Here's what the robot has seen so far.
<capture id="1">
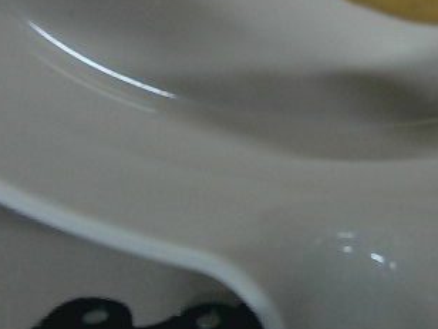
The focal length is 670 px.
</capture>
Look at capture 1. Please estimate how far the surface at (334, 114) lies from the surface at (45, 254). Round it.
3 inches
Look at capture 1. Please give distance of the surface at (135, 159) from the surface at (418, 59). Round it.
3 inches
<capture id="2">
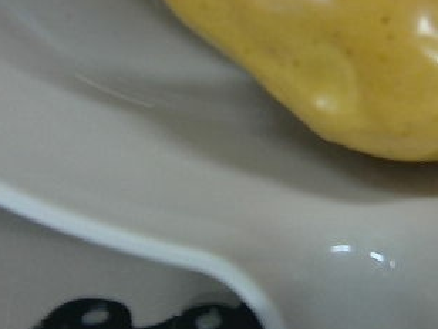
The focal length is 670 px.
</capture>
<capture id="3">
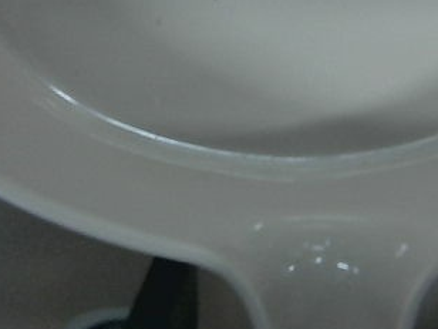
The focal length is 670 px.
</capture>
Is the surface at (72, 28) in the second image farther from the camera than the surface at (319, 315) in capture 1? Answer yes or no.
Yes
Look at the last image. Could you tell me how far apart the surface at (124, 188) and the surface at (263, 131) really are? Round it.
2 inches
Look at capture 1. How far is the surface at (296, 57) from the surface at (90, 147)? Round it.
2 inches
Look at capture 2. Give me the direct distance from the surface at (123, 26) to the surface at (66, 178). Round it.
2 inches
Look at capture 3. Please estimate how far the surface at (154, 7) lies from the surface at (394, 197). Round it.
3 inches
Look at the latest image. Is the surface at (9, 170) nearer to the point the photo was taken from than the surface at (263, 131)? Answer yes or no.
Yes
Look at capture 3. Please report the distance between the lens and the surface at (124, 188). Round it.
6 inches
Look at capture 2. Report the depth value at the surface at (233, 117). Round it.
6 inches
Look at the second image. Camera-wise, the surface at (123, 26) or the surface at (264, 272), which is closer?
The surface at (264, 272)
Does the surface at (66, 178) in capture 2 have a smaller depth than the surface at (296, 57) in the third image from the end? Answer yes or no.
Yes
